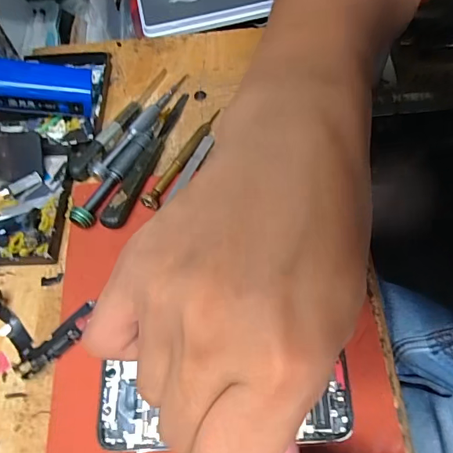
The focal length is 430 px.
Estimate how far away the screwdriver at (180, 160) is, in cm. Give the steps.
Edge pixels: (220, 110), (143, 204)
Real size across the view ≈ 9.7 cm
Apparent size = √((220 − 143)² + (204 − 110)²) = 122 px
Depth = focal length × real size ÷ apparent size = 430 × 9.7 ÷ 122 = 34.2 cm
